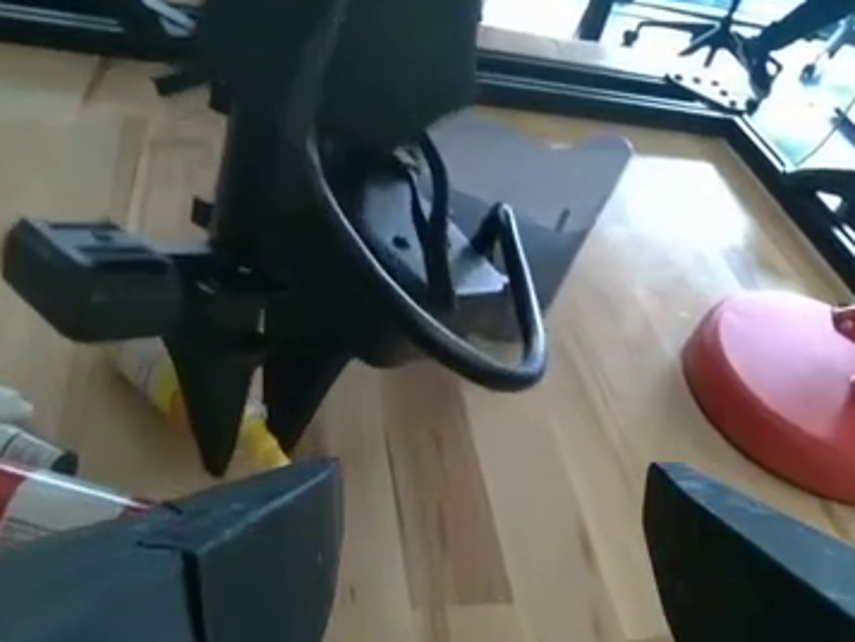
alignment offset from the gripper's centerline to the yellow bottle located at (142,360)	136 millimetres to the left, then 64 millimetres down
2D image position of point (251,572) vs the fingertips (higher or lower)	lower
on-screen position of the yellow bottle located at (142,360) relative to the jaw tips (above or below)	above
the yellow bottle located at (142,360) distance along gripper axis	220 millimetres
